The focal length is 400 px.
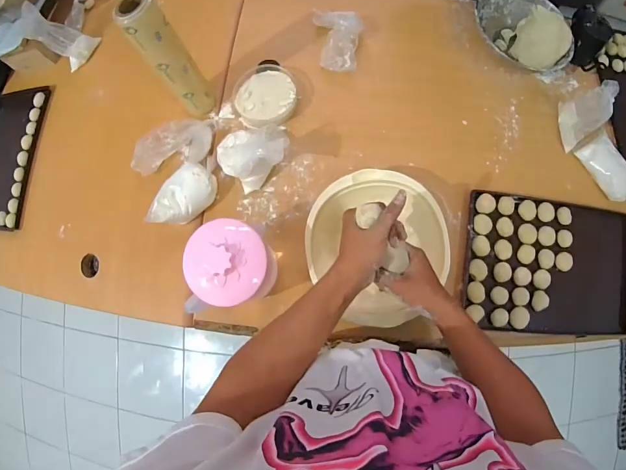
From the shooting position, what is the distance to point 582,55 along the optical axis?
0.65 metres

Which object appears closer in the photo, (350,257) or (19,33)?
(350,257)

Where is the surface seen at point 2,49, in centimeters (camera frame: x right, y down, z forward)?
(-77.0, -43.3, 67.6)

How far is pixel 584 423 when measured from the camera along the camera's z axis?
1177 millimetres

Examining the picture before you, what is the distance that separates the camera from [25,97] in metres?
0.78

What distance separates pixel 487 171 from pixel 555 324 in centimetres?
30.7

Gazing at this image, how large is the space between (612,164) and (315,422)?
0.69 meters

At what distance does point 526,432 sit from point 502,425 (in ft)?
0.10

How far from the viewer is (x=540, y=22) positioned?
2.038ft

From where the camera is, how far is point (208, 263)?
0.52 m

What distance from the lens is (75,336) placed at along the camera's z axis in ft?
4.65

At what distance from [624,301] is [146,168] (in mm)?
965

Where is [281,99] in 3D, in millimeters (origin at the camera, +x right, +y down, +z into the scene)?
(-58, -244, 691)

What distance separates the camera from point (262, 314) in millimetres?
648

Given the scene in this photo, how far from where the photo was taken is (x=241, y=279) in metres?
0.52

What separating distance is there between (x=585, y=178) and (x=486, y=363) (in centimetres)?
45.5

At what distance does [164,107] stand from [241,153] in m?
0.29

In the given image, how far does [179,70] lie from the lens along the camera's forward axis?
22.72 inches

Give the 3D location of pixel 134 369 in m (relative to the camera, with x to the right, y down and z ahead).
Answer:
(-0.703, 0.539, 1.402)
